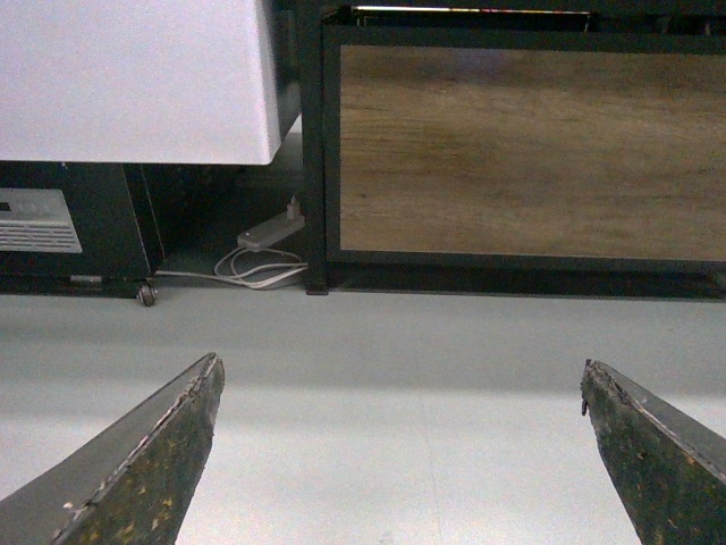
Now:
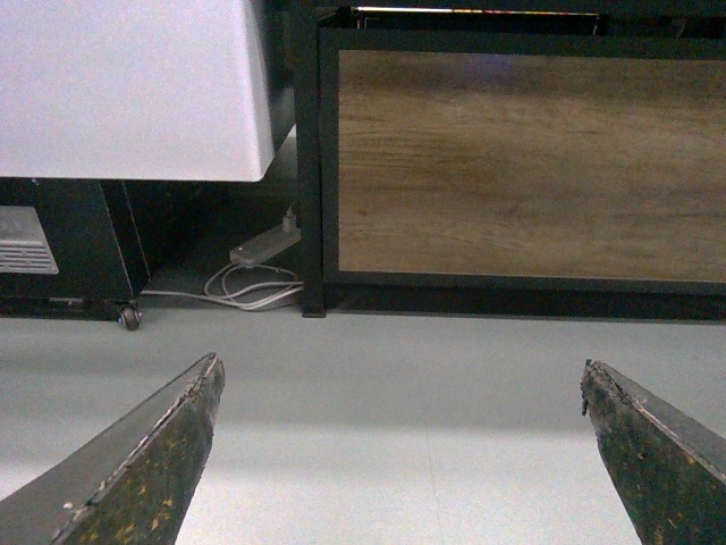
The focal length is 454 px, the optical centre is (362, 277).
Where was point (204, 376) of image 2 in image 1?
on the gripper
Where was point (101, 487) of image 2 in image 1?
on the gripper
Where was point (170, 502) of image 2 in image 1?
on the gripper
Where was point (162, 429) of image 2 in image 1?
on the gripper
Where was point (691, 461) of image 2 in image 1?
on the gripper
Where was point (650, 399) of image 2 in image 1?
on the gripper
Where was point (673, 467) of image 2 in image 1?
on the gripper
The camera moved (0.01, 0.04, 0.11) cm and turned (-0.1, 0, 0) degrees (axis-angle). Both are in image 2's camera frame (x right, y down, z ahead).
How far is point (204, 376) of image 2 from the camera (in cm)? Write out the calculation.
Match in image 1: it moves with the camera, so can't triangulate
Estimated depth ≈ 9.0 cm
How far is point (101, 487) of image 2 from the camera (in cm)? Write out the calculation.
Match in image 1: it moves with the camera, so can't triangulate
Estimated depth ≈ 6.2 cm
